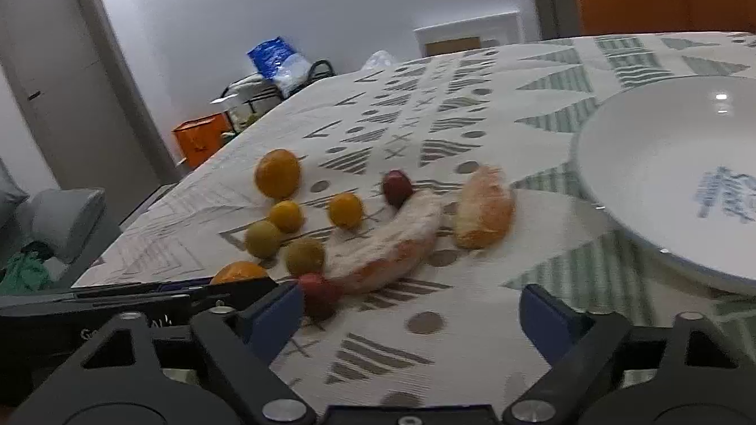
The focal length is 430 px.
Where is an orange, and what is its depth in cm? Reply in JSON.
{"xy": [276, 174], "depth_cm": 34.3}
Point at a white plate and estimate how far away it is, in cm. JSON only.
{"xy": [731, 174], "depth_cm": 21.0}
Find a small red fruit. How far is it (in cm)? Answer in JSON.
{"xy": [396, 184], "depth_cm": 28.4}
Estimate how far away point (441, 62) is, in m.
0.566
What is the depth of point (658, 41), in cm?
42.9
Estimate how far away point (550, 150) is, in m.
0.295
